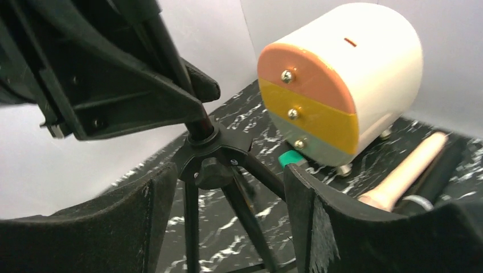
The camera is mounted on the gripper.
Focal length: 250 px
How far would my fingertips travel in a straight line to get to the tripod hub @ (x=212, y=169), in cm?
2.4 centimeters.
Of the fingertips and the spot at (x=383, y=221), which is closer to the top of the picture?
The fingertips.
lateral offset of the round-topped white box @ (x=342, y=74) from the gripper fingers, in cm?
14.1 centimeters to the right.
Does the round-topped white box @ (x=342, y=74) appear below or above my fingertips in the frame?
Above.
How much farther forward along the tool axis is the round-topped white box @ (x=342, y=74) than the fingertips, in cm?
18.7 centimeters.
